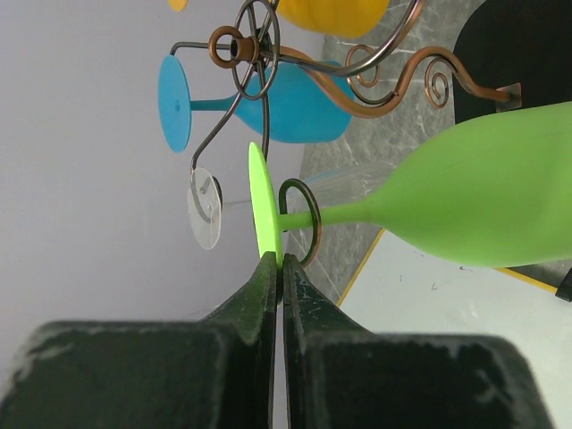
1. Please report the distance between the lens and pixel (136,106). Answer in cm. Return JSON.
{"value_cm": 50.5}
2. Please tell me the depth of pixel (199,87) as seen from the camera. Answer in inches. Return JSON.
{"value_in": 21.3}
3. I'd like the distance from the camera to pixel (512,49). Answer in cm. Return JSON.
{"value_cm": 35.6}
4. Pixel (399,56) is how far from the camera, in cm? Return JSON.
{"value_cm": 49.0}
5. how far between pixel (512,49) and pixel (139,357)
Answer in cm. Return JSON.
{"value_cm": 44.7}
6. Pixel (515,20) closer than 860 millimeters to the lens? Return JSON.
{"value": true}
